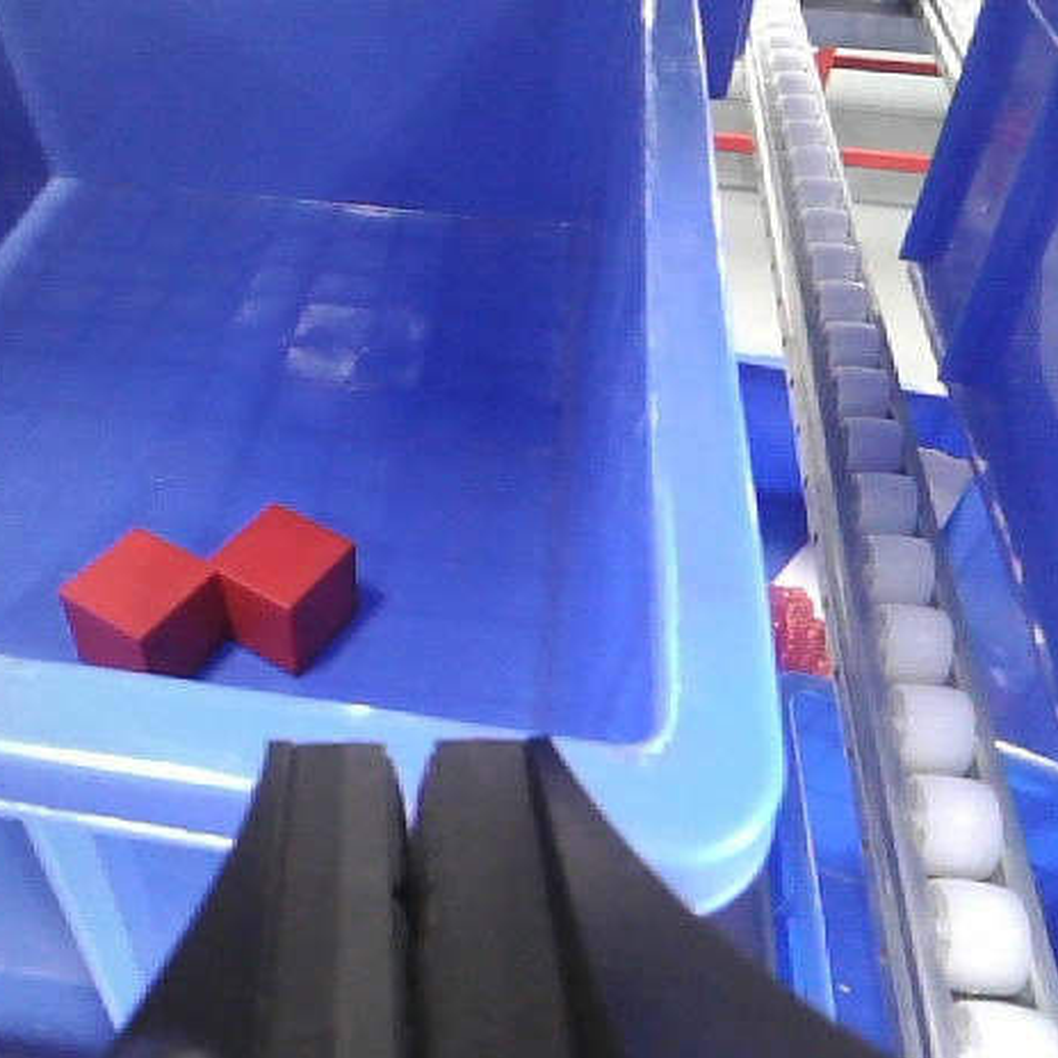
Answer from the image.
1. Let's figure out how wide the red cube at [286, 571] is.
4.7 centimetres
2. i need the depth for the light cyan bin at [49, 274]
55.2 centimetres
